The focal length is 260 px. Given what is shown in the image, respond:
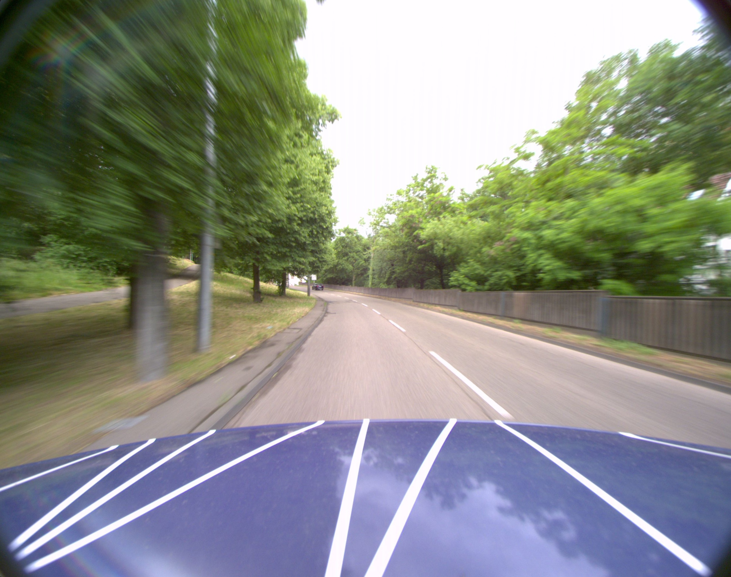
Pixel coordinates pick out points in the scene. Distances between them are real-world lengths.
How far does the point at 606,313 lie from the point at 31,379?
10.9m

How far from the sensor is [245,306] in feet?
51.0

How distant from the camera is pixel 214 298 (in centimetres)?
1765

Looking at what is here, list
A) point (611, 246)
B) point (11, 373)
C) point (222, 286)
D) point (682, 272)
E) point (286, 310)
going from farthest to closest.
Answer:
1. point (222, 286)
2. point (286, 310)
3. point (611, 246)
4. point (682, 272)
5. point (11, 373)

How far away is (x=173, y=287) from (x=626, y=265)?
1048 inches

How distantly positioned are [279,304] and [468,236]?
44.6 feet

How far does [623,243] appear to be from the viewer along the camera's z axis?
25.3 ft

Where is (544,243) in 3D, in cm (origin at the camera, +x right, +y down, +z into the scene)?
(619, -165, 894)

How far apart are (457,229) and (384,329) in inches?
398

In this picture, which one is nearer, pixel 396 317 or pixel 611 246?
pixel 611 246

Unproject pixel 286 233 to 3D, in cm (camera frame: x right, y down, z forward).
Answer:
(-491, -350, 1561)

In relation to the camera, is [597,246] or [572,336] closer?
[572,336]

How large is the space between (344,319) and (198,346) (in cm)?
798

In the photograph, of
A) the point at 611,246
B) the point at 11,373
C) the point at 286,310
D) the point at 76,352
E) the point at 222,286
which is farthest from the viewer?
the point at 222,286

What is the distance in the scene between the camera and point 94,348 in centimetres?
567

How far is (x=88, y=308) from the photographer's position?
1058 centimetres

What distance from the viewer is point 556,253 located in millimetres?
8687

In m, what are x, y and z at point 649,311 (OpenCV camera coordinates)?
(5.41, 0.39, 4.91)

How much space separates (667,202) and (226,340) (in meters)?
12.8

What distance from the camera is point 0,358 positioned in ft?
16.0

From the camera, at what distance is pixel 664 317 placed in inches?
184

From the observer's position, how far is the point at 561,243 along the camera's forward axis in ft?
27.5

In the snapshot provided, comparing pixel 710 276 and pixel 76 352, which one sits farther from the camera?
pixel 710 276
